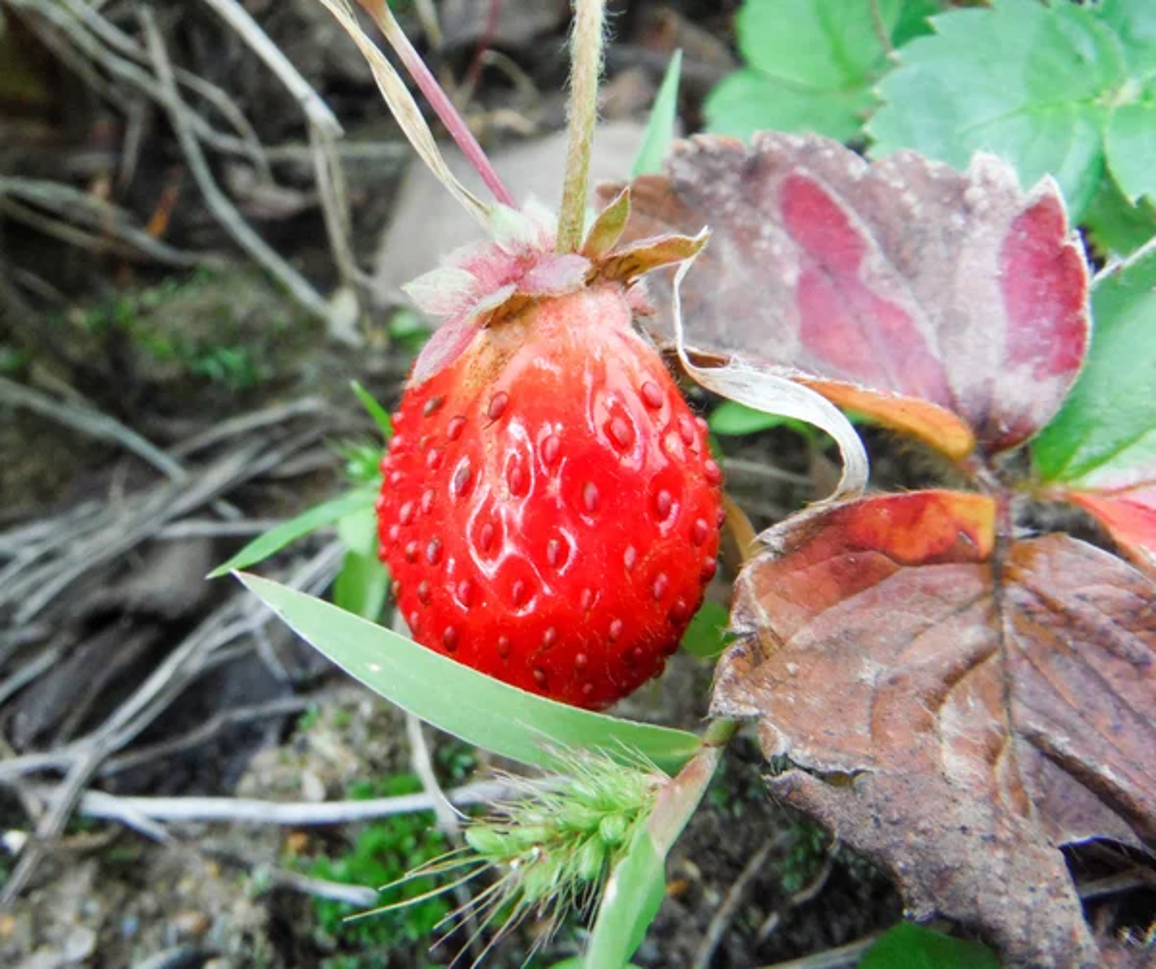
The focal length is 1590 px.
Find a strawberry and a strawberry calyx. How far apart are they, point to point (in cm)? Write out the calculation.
Strawberry: at (548, 472), depth: about 11.3 cm
Strawberry calyx: at (532, 274), depth: about 11.5 cm
Gap in the image plane: about 1.4 cm
Depth gap = 11.5 - 11.3 = 0.2 cm
Distance = sqrt(gap in the image plane^2 + depth gap^2) = sqrt(1.4^2 + 0.2^2) = 1.4 cm
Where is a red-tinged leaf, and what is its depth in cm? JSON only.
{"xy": [881, 280], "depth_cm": 13.0}
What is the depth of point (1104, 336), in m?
0.12
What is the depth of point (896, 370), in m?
0.13
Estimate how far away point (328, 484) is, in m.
0.18
